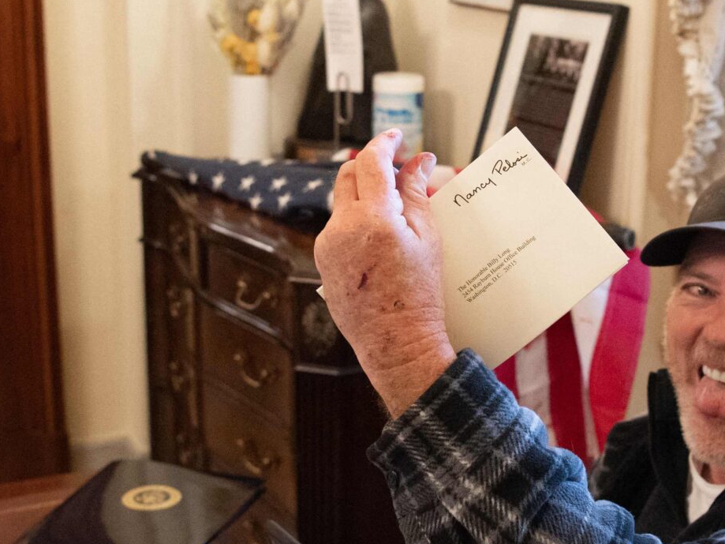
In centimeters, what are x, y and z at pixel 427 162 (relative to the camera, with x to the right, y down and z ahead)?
(5, -9, 109)

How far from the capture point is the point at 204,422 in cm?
285

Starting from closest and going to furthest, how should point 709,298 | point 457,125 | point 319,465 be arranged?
point 709,298, point 319,465, point 457,125

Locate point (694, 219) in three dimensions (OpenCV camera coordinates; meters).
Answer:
(0.34, -0.05, 1.35)

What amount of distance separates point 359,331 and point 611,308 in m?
1.04

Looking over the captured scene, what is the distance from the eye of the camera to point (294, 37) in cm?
314

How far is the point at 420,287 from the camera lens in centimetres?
101

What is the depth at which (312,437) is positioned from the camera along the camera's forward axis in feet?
7.42

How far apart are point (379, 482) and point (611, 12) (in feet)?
2.97

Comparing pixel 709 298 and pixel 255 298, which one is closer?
pixel 709 298

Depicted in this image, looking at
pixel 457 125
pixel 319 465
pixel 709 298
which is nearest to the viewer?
pixel 709 298

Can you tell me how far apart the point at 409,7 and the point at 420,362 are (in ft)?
7.26

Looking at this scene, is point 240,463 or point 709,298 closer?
point 709,298

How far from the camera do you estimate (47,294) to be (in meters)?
3.30

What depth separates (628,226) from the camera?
7.65 feet

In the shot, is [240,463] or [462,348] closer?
[462,348]

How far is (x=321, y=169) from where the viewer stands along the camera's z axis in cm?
262

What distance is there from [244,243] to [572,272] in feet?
4.87

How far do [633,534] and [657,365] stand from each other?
4.36 feet

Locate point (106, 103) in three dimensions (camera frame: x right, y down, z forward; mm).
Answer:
(-634, -416, 3262)

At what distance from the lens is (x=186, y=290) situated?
2885 millimetres

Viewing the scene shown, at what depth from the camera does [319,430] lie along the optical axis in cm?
225

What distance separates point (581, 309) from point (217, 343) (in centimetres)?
89
